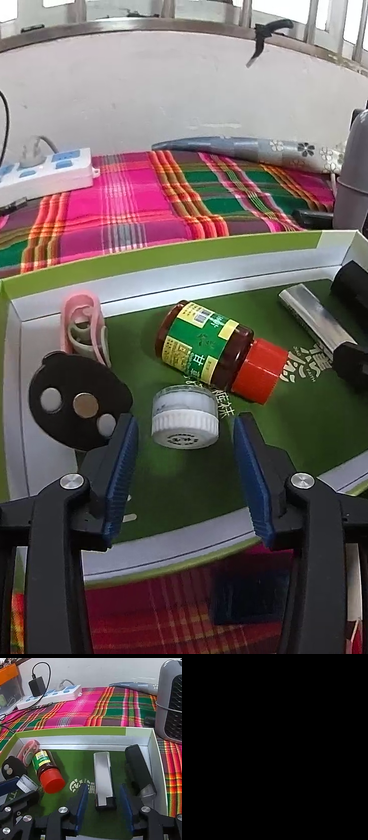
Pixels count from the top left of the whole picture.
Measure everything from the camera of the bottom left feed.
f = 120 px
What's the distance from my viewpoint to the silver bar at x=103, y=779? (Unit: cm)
Approximately 13.7 centimetres.
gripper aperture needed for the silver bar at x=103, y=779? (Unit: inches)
Approximately 0.7 inches.
